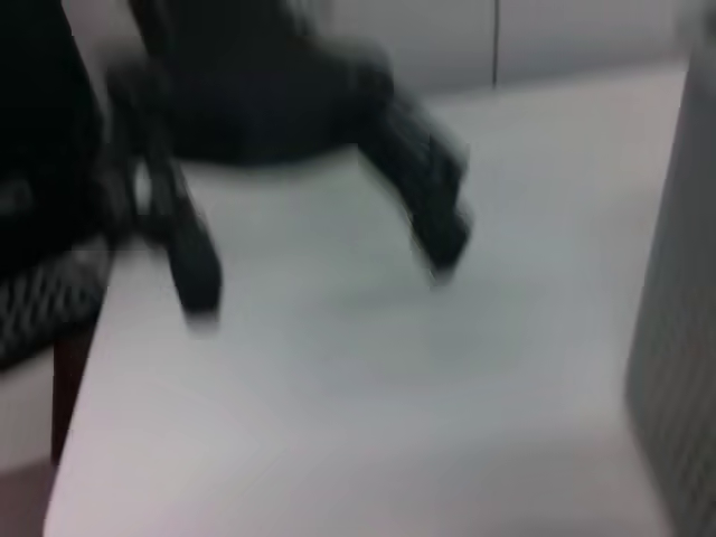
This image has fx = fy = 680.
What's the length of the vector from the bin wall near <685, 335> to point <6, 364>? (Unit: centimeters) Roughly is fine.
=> Straight line: 68 centimeters.
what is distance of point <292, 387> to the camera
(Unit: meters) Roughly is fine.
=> About 0.42 meters from the camera.
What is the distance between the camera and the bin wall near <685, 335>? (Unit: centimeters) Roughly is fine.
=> 27 centimeters, roughly.
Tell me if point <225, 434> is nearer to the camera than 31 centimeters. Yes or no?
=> no
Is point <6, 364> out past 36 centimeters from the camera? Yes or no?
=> yes
